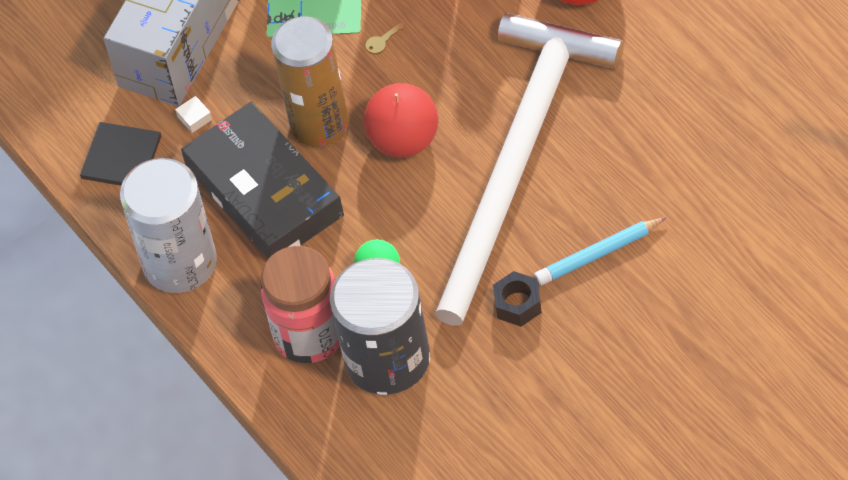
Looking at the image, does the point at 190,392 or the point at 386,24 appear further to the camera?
the point at 190,392

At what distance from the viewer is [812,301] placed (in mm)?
2972

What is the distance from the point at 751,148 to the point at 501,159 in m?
0.22

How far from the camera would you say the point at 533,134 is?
306.5 centimetres

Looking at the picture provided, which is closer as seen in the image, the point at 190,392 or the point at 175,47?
the point at 175,47

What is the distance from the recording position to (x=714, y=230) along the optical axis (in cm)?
301.8

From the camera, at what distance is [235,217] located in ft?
10.03

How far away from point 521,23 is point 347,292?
0.36m

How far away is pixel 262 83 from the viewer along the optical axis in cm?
314.6

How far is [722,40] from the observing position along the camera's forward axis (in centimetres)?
312.2

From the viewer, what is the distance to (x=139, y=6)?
3.11 m

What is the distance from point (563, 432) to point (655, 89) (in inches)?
13.94

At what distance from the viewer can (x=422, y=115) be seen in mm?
3047

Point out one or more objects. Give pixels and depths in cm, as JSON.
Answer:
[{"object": "can", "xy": [380, 326], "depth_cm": 287.1}, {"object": "tile", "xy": [118, 152], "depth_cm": 311.3}]

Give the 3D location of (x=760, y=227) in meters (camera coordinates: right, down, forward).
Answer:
(0.291, -0.011, 3.015)

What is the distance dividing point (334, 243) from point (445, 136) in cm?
14.4

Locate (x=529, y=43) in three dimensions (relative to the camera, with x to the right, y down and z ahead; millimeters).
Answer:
(94, -176, 3120)

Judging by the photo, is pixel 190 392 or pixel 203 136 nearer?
pixel 203 136
